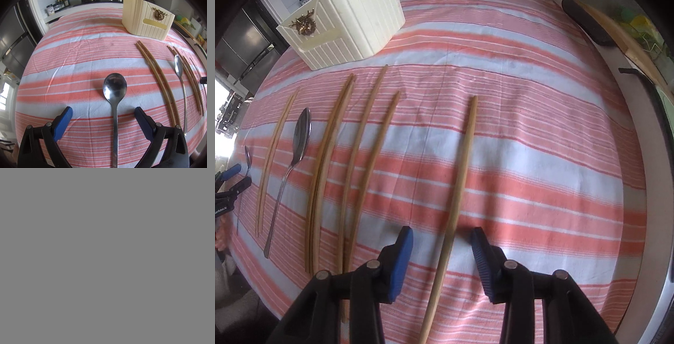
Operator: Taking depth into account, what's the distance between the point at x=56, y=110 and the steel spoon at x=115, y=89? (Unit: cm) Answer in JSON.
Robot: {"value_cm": 9.8}
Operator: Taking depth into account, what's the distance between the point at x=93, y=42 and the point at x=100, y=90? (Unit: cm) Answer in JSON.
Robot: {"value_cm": 12.7}
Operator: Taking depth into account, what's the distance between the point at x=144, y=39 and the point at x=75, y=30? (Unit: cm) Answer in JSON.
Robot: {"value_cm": 22.4}
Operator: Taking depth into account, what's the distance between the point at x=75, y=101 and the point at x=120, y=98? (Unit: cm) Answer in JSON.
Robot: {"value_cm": 6.7}
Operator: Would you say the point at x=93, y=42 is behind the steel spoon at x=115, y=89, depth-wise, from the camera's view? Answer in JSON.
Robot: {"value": true}
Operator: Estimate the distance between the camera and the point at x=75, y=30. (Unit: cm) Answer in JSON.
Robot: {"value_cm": 21.3}
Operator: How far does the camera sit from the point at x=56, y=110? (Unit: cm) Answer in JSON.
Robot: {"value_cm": 10.9}
